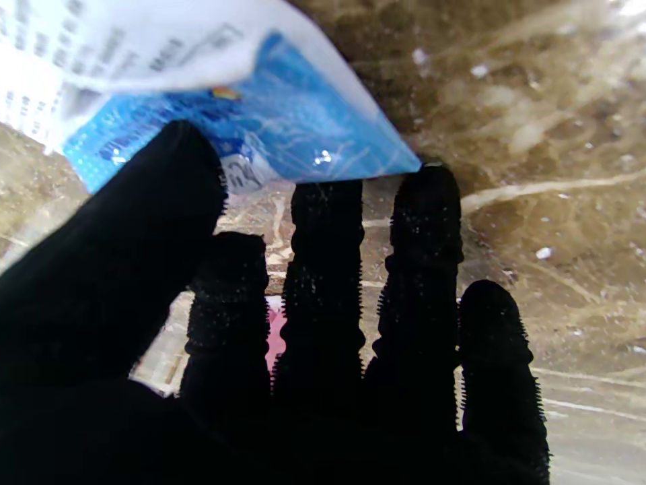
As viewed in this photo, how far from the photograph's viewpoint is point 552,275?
0.126m

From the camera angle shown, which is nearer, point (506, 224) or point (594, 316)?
point (506, 224)

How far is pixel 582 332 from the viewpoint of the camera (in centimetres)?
14.7

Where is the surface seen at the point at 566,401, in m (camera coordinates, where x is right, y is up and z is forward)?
(0.130, -0.085, 0.204)

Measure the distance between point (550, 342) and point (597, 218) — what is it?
78 mm

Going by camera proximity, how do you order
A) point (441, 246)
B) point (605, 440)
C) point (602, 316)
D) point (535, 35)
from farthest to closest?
point (605, 440) > point (602, 316) > point (441, 246) > point (535, 35)

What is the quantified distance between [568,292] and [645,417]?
0.401 ft

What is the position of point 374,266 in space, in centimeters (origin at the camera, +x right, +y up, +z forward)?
(2.1, -1.0, 15.1)

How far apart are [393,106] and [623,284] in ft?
0.304

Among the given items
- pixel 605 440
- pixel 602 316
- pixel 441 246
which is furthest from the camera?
pixel 605 440

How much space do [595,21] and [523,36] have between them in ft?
0.036

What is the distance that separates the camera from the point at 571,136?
0.086 metres

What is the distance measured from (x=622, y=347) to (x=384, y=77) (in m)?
0.141

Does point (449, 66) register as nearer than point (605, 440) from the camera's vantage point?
Yes

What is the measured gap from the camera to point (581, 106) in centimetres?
8.1

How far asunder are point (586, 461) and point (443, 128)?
1.045ft

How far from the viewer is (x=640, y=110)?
0.257ft

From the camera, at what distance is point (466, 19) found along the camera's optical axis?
0.073 metres

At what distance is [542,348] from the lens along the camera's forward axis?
0.166m

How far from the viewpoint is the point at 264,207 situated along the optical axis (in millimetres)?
142

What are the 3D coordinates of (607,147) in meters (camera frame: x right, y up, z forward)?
(0.063, 0.021, 0.086)

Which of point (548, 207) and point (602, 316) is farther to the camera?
point (602, 316)

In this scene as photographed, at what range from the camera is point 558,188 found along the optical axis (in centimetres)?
9.8
